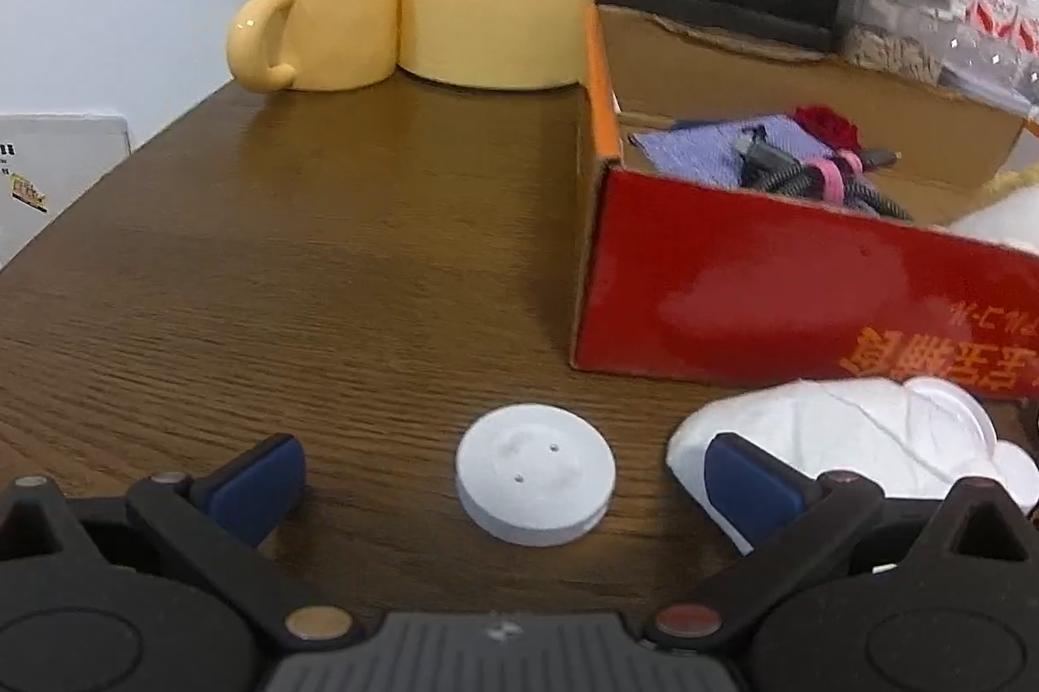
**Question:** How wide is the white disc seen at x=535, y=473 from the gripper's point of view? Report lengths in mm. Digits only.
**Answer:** 40

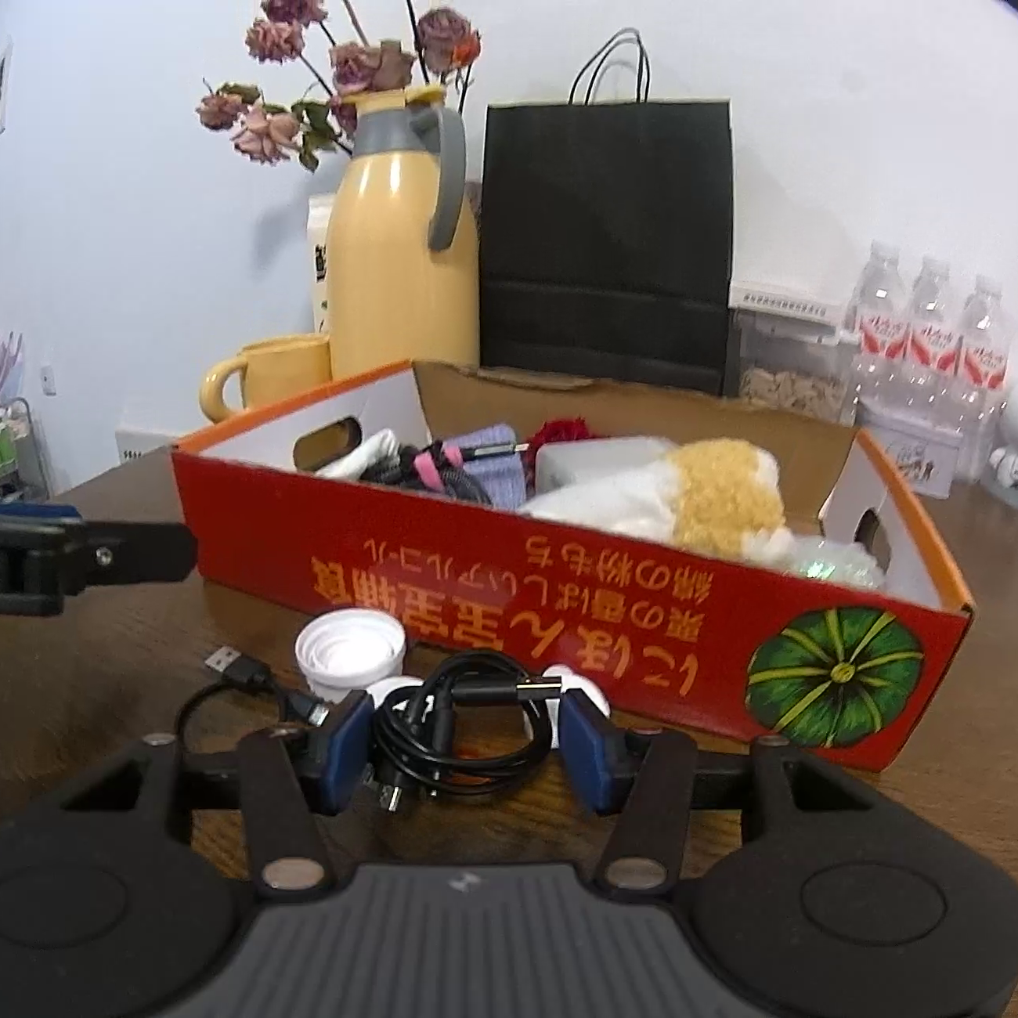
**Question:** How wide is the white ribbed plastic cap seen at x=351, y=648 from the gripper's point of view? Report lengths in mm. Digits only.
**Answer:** 42

